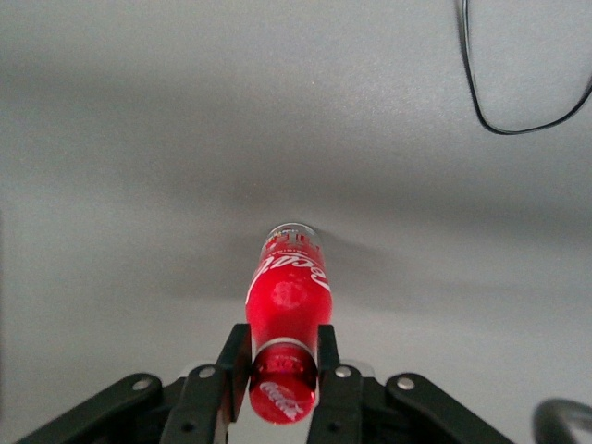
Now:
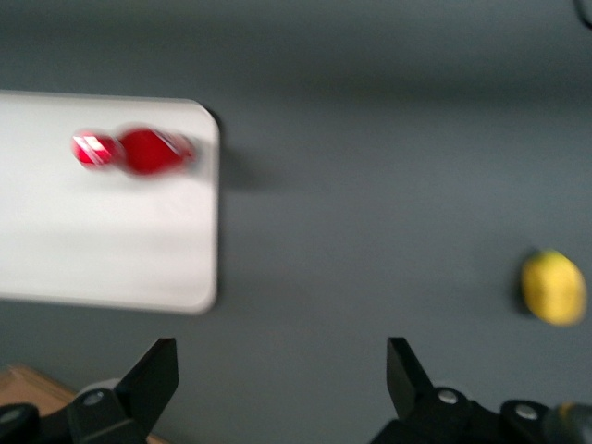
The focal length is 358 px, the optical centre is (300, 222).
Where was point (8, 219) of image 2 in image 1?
out of view
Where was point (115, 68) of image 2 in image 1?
out of view
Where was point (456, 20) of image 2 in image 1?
[314, 104]
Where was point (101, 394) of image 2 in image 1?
on the gripper
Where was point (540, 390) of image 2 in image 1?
out of view
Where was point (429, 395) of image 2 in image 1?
on the gripper
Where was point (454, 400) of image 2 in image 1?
on the gripper
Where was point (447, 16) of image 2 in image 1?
[301, 96]
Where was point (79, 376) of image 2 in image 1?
out of view
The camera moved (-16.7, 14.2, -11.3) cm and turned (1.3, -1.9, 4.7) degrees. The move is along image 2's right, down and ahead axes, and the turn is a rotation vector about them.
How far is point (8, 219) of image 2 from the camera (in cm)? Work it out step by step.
In image 1: out of view, so can't triangulate
Depth ≈ 46.2 cm
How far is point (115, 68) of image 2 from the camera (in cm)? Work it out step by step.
In image 1: out of view, so can't triangulate
Depth ≈ 43.0 cm
